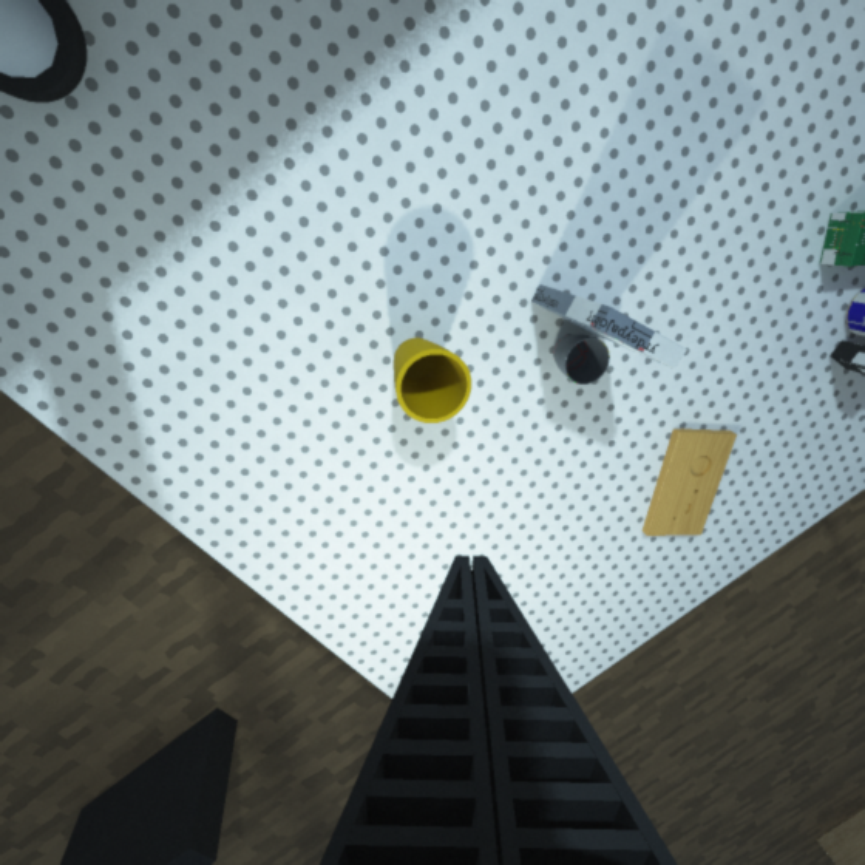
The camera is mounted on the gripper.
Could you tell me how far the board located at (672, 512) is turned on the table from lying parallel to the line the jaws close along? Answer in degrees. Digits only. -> 85
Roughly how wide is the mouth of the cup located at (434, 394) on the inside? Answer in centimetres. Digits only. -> 6.4
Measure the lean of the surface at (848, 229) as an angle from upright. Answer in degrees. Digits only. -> 0
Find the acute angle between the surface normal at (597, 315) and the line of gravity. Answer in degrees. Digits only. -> 89
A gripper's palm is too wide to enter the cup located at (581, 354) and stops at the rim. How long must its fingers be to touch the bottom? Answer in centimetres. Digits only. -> 4.5
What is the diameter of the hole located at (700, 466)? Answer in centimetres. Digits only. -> 3.2
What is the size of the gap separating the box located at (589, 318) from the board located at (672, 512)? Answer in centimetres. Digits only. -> 18.6
